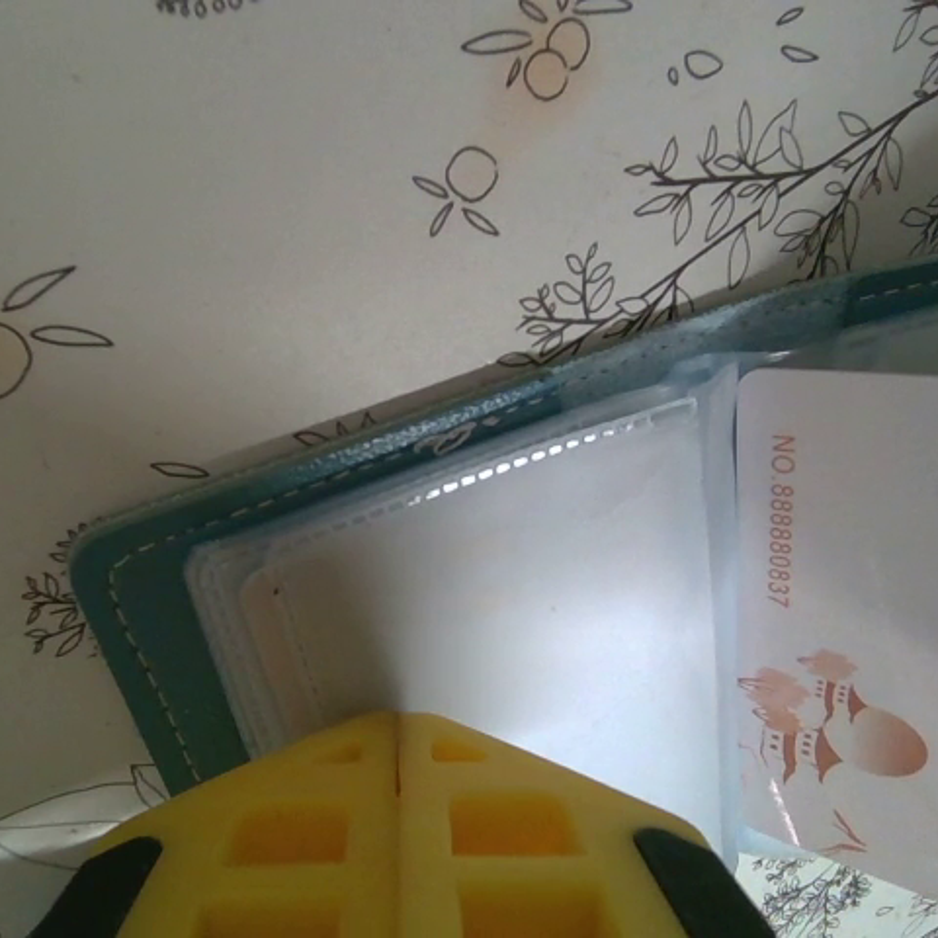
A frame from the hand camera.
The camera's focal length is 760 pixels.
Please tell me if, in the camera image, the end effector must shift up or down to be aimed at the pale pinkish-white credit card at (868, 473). up
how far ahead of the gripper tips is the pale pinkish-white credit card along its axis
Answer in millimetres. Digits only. 8
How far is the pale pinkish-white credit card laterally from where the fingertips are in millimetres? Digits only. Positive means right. +54
